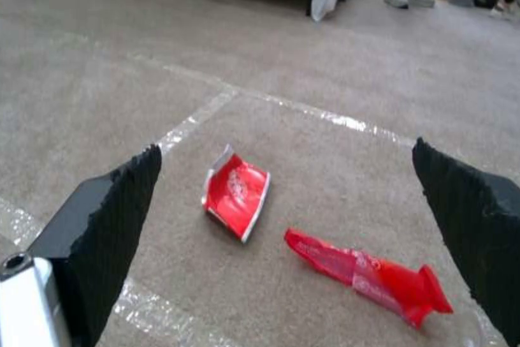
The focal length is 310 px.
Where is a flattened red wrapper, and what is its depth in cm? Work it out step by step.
Location: (237, 196)
Endpoints: (208, 174), (261, 211)
Span in pixels = √((261 − 208)² + (211 − 174)²) = 65 px
Real span ≈ 10.1 cm
Distance = focal length × real span ÷ span in pixels = 310 × 10.1 ÷ 65 = 48.2 cm
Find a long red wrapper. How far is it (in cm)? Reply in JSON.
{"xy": [371, 275], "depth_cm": 42.6}
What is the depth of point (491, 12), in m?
2.600
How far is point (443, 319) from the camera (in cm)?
42.1
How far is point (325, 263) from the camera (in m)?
0.453
